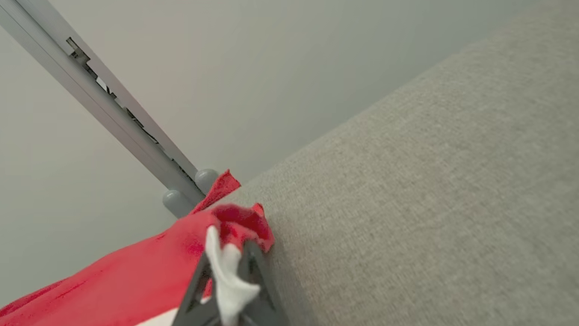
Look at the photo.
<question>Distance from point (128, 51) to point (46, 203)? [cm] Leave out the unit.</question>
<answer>32.3</answer>
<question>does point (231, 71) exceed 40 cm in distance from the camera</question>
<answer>Yes.</answer>
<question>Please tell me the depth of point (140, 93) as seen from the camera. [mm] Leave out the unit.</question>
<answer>574</answer>
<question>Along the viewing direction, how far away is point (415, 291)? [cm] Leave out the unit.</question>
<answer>14.4</answer>
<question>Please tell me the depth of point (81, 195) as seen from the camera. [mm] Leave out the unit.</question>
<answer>625</answer>
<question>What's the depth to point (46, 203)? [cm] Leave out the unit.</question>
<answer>61.8</answer>
